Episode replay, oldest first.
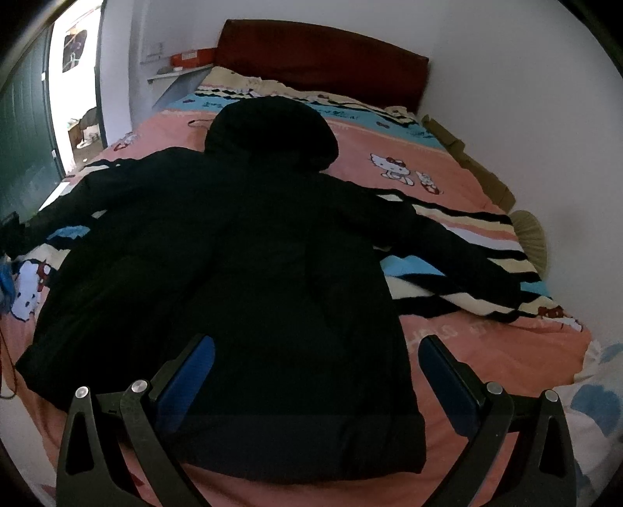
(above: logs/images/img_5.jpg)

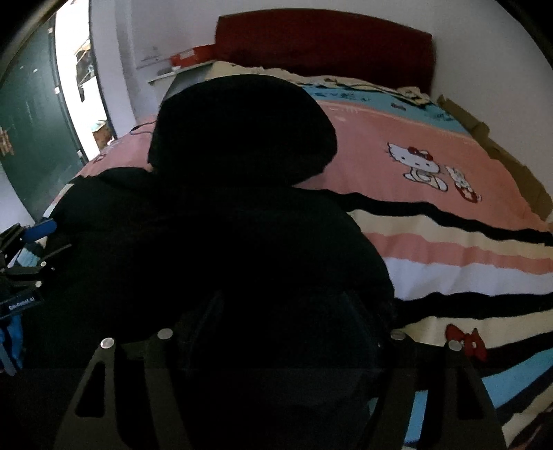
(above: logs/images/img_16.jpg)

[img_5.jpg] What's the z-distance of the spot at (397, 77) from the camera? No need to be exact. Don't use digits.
One hundred nineteen centimetres
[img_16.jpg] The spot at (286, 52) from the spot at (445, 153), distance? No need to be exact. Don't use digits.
One hundred ten centimetres
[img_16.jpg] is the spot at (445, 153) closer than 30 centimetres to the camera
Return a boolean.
False
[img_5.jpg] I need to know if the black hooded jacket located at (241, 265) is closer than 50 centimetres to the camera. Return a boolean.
True
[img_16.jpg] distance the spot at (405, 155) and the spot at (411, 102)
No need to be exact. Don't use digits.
Sixty-eight centimetres
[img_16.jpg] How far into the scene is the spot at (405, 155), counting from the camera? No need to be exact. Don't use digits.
Forty-four centimetres
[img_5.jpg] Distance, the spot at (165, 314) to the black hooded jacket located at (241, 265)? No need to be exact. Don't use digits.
Eleven centimetres
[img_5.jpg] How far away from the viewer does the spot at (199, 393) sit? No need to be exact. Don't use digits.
Fifteen centimetres
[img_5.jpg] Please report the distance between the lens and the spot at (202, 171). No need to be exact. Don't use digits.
Forty-two centimetres
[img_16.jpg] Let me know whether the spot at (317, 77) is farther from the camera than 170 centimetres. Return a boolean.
False
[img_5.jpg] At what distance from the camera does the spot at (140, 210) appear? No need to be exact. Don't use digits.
Thirty-two centimetres
